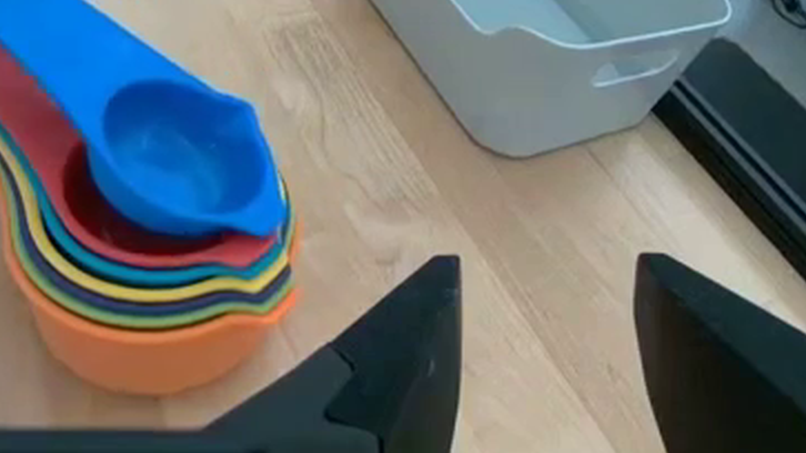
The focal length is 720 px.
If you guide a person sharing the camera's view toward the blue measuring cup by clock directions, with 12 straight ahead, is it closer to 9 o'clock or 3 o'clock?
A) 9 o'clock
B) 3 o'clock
A

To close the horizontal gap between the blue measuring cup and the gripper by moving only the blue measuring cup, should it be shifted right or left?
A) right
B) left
A

